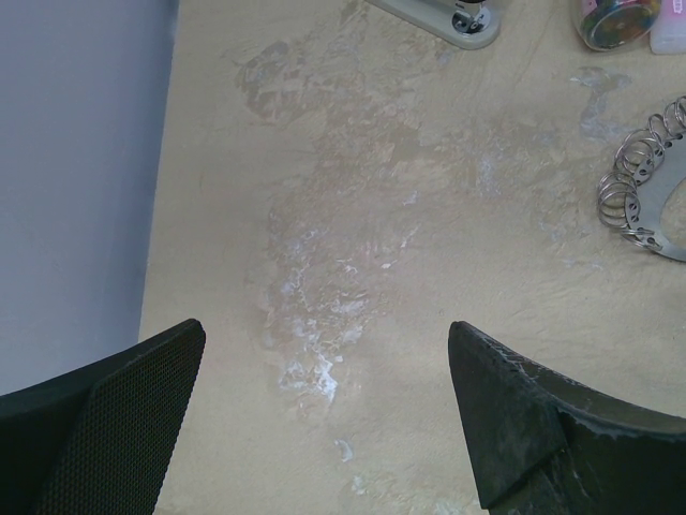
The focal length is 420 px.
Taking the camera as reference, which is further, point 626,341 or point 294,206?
point 294,206

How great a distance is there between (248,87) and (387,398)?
281 millimetres

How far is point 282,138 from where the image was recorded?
1.115 ft

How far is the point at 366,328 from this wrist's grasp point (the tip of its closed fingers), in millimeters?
140

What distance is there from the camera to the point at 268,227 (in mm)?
323

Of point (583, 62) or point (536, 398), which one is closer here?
point (536, 398)

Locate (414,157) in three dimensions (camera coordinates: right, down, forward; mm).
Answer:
(49, -77, 307)

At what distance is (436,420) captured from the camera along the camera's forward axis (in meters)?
0.260

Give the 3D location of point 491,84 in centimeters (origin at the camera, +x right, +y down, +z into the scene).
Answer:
(10.6, -13.1, 30.7)

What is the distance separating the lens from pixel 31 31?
29.4 cm

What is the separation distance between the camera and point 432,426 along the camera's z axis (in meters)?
0.260

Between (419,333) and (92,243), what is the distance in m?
0.264

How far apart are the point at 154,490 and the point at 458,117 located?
290mm

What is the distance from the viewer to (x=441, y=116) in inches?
12.22

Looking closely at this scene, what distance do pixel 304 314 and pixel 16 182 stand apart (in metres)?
0.212

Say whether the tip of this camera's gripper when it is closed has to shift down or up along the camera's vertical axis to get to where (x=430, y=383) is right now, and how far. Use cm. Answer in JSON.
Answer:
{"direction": "down", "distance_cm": 5.3}

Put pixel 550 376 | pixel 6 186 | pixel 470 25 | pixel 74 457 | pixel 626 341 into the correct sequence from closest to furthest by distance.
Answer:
pixel 74 457 → pixel 550 376 → pixel 626 341 → pixel 6 186 → pixel 470 25

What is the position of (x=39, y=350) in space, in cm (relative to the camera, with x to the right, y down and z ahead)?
(-21.1, 6.1, 28.1)

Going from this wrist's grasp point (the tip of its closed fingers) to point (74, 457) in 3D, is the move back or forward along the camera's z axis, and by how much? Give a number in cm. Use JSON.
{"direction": "back", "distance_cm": 7.1}

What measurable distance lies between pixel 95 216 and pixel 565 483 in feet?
1.198

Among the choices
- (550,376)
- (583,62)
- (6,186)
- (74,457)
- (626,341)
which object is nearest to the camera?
(74,457)

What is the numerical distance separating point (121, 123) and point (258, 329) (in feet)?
0.749

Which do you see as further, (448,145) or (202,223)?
(202,223)

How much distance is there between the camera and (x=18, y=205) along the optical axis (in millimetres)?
276

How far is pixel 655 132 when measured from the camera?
0.885 feet

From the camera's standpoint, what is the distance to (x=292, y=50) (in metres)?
0.361

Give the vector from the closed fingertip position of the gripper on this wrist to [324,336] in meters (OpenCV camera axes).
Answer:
(-0.009, 0.027, 0.143)
